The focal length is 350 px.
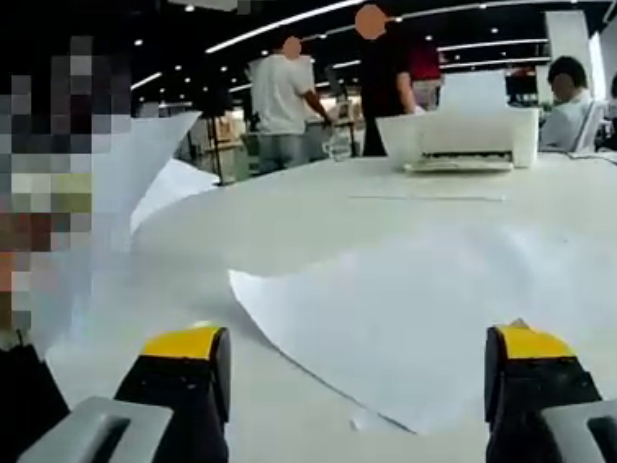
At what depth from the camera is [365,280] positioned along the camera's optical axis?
0.32m

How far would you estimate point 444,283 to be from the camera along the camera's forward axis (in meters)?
0.28

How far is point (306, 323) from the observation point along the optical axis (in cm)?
26.0

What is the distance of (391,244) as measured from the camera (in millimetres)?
393

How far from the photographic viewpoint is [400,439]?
0.461 ft

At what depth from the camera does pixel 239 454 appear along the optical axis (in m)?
0.14

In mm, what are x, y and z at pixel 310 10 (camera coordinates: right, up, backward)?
(-59, 2967, -4000)

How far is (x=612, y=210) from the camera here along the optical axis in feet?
1.11

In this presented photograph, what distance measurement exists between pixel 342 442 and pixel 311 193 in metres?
0.62

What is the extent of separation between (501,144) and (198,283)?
75.9cm

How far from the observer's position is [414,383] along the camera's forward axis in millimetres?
177

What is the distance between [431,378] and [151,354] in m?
0.15

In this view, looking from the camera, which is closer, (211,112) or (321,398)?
(321,398)

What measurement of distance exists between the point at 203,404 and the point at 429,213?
469mm

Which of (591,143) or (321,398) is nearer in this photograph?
(321,398)

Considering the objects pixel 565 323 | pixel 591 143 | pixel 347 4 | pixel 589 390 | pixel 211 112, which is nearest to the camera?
pixel 589 390

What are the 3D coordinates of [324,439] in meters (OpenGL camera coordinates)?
(0.004, -0.104, -0.150)

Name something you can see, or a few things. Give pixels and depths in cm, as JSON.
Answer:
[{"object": "white printer", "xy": [460, 138], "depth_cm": 79.2}]
